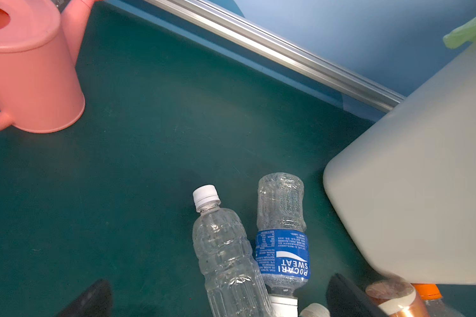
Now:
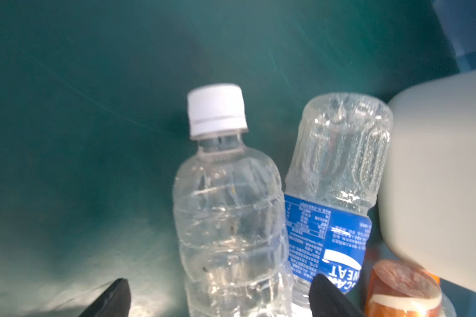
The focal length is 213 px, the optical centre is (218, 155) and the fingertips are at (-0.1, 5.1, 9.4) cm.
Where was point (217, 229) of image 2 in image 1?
[209, 242]
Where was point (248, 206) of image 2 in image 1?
[221, 228]
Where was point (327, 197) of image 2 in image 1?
[273, 225]
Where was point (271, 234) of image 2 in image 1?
[234, 239]
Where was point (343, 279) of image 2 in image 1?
[290, 266]
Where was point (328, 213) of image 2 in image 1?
[273, 232]
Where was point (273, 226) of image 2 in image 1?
[236, 237]
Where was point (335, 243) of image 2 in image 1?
[280, 246]
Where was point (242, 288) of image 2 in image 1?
[225, 266]
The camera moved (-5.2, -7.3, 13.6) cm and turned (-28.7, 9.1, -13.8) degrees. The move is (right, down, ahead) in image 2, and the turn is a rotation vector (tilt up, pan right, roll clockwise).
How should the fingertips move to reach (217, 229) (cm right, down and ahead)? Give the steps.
Same point in image 1: (209, 242)
Lens distortion: small, but non-square pixels can throw off triangulation
Depth ≈ 9.9 cm
Right of the camera ≈ -0.1 cm
Down from the camera ≈ 3.2 cm
From the fingertips = (right, down, depth) - fingertips = (-0.1, 3.2, 9.9) - (-0.1, 5.1, 9.4) = (0.0, -1.9, 0.5) cm
If I closed now, would that point be between the fingertips? maybe
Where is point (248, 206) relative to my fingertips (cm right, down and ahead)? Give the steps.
Same point in image 1: (221, 228)
Lens distortion: small, but non-square pixels can throw off triangulation
Depth ≈ 10.2 cm
Right of the camera = (x - centre x) * depth / focal length = (248 - 218) * 10.2 / 213 = 1.4 cm
Down from the camera = (y - centre y) * depth / focal length = (206 - 155) * 10.2 / 213 = 2.4 cm
From the fingertips = (right, down, depth) - fingertips = (1.4, 2.4, 10.2) - (-0.1, 5.1, 9.4) = (1.5, -2.7, 0.8) cm
If I closed now, would that point be between the fingertips? no
